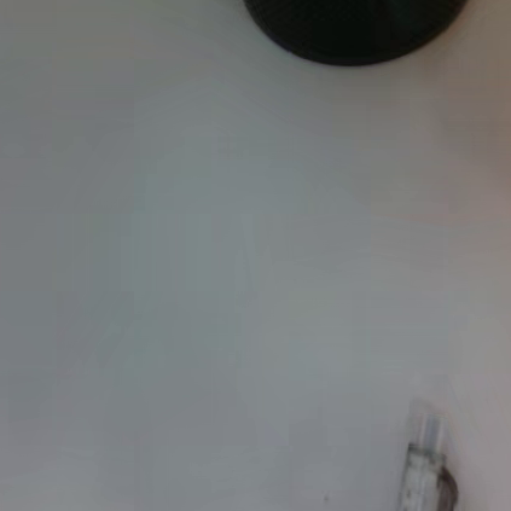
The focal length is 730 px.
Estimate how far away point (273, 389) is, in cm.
22.8
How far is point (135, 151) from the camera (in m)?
0.249
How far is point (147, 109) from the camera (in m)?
0.251
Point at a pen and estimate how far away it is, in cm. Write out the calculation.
Location: (425, 495)
Endpoints: (401, 484), (457, 495)
Apparent size = √((457 - 401)² + (495 - 484)²) = 57 px
Actual size ≈ 1.6 cm
Depth = focal length · actual size / apparent size = 730 · 1.6 / 57 = 20.5 cm
